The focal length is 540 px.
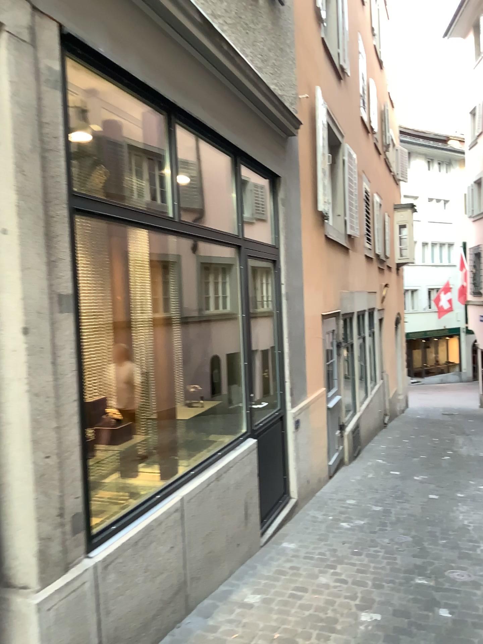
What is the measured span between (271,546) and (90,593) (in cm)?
217

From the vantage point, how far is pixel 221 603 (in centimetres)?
313

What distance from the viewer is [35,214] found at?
2.04 meters

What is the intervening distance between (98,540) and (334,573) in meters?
1.89

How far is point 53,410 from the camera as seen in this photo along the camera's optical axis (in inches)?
83.0

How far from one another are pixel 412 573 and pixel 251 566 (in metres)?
1.10

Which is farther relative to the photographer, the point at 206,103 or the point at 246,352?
the point at 246,352

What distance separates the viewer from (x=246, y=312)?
167 inches

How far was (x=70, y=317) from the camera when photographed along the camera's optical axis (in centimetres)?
221

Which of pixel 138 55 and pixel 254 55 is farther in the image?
pixel 254 55

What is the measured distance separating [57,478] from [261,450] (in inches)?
99.1

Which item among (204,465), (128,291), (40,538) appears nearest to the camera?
(40,538)

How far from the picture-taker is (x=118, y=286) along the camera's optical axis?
3590mm

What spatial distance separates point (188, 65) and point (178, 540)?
2.84 meters

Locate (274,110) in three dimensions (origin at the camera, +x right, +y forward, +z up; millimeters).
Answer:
(276, 4652, 1820)

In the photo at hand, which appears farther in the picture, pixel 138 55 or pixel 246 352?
pixel 246 352

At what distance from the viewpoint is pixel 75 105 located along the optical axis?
8.72 feet

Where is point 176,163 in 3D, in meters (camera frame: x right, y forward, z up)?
(-0.40, 3.18, 0.93)

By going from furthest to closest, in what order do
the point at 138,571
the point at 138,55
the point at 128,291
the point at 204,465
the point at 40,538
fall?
the point at 128,291 > the point at 204,465 > the point at 138,55 > the point at 138,571 > the point at 40,538

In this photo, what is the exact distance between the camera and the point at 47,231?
6.95 feet

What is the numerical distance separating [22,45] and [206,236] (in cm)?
164

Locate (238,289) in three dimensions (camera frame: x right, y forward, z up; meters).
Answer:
(-0.03, 4.19, 0.24)

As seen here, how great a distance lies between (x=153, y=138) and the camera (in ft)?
9.98
